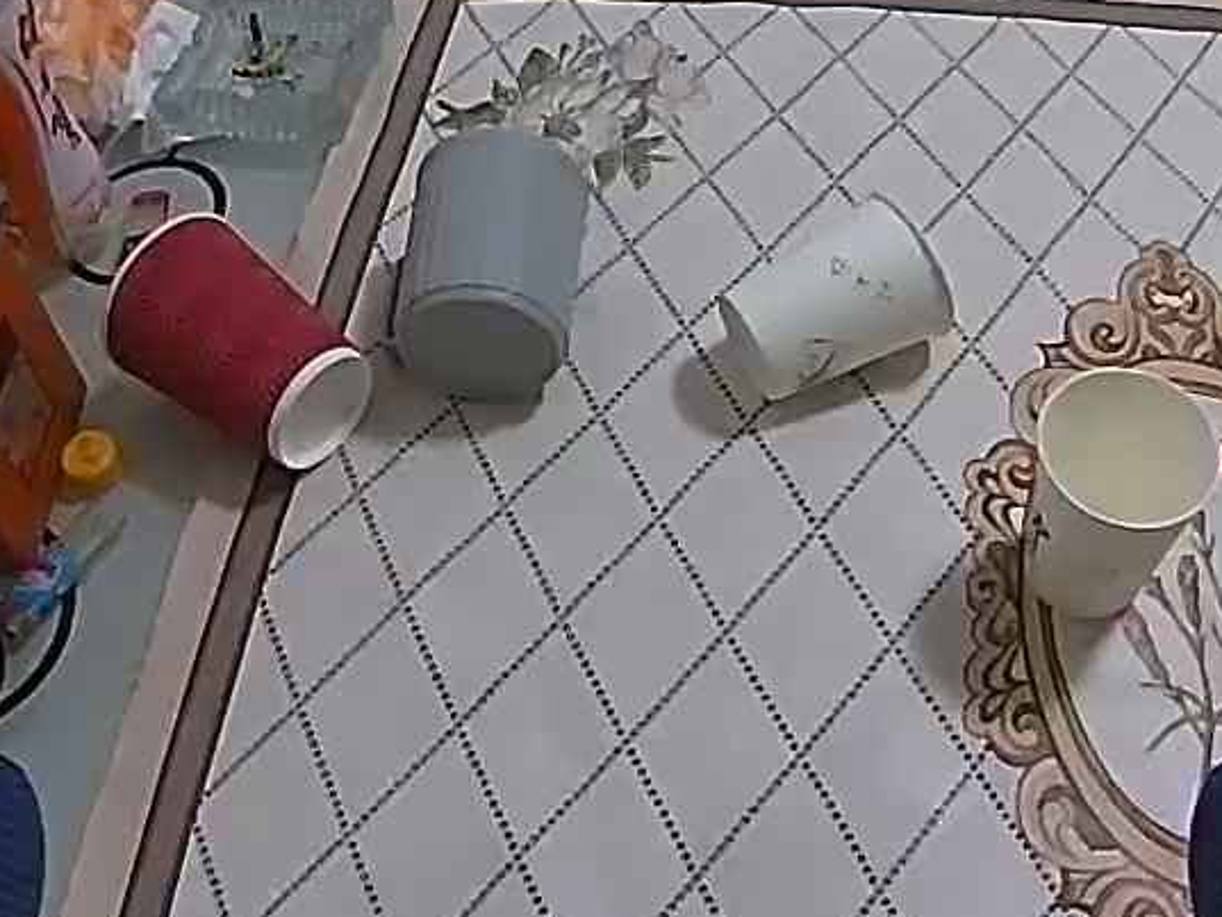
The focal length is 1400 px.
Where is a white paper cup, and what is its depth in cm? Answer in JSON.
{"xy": [831, 308], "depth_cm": 60.6}
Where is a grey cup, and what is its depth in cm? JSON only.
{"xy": [490, 296], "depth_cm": 60.1}
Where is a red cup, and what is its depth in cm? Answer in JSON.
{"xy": [228, 342], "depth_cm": 60.3}
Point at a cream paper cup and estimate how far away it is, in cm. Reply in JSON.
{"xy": [1116, 490], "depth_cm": 50.1}
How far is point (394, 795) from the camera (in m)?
0.53
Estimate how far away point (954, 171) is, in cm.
73.1
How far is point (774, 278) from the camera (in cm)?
61.4
